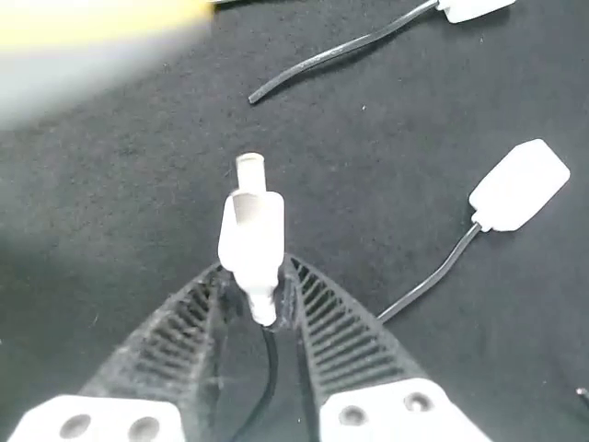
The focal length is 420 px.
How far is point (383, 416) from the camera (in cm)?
7.4
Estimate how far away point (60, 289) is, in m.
0.206
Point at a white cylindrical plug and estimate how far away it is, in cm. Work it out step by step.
Location: (249, 231)
Endpoints: (251, 153), (251, 308)
Size in pixels = 308 - 153 = 155 px
Physical size ≈ 4.7 cm
Depth = focal length * physical size / size in pixels = 420 * 4.7 / 155 = 12.7 cm
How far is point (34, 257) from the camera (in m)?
0.207
